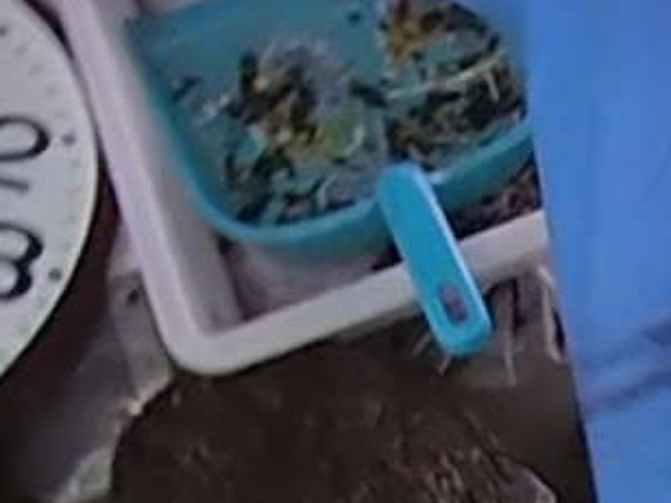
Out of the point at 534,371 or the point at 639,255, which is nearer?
the point at 639,255

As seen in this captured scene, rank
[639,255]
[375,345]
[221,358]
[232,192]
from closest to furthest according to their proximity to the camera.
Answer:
[639,255], [221,358], [375,345], [232,192]

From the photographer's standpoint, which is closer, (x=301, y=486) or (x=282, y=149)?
(x=301, y=486)

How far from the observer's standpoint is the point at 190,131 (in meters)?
0.804

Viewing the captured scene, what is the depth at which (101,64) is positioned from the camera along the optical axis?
0.786 meters

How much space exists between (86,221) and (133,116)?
72 mm

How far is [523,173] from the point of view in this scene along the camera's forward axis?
0.755m

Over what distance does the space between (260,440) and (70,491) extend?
4.64 inches

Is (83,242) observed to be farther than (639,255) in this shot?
Yes

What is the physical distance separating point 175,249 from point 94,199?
0.185 ft

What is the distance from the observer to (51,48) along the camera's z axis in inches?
34.58

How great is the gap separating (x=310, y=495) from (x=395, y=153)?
0.238 meters

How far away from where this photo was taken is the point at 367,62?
2.658ft

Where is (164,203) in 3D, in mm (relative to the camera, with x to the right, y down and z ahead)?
(-104, -29, 774)

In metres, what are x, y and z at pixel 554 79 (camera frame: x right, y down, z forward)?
(0.072, -0.056, 0.406)

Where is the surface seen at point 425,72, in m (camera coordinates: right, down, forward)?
(0.058, -0.114, 0.799)

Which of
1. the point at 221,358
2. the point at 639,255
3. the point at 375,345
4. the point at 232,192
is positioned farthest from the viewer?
the point at 232,192

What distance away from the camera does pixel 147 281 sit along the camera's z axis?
75.5 cm

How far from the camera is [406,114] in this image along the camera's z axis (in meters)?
0.789

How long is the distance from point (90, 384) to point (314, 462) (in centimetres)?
15.1

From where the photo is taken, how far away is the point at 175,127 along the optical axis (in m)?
0.800

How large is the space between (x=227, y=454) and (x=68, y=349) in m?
0.128

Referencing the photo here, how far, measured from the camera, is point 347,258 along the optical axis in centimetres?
74.6
